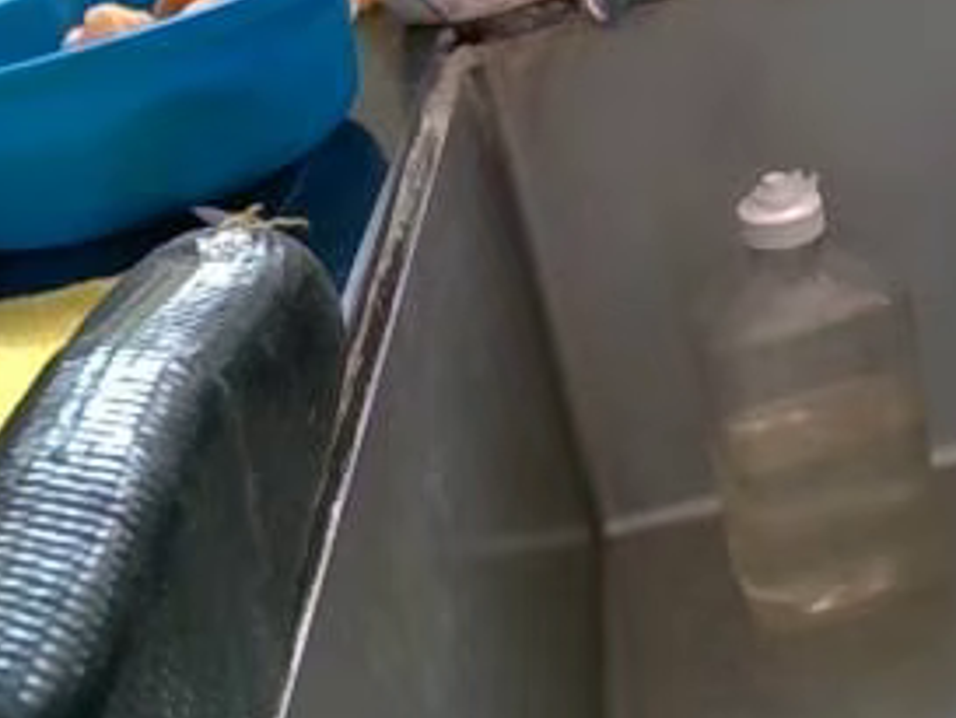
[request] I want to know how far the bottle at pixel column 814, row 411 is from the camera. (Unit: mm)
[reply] about 495mm
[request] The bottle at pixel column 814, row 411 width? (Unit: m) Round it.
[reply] about 0.08m
